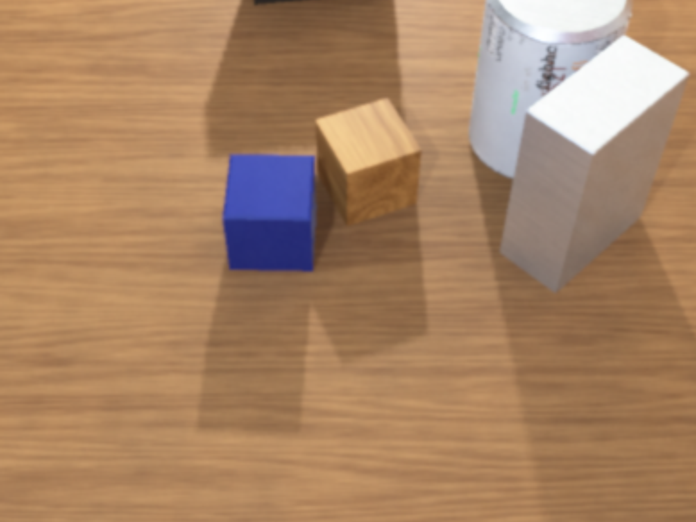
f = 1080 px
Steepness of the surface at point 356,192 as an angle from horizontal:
90 deg
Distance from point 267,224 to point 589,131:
16.5cm
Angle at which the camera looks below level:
52 deg
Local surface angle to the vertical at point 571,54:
0 deg
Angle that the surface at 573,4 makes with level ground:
0 deg
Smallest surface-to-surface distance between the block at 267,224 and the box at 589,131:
10.1cm
